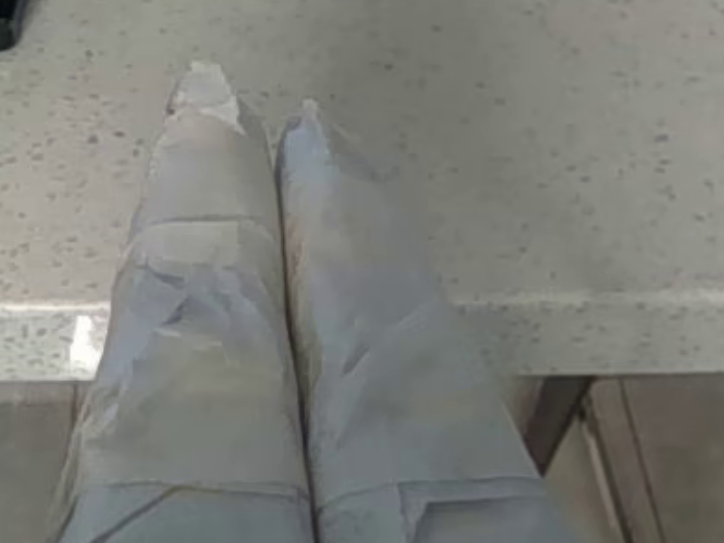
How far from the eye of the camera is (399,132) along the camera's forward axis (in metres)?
0.393

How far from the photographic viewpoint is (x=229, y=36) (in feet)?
1.364

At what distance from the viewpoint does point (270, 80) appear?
0.402 meters

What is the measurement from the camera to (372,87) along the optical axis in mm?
405
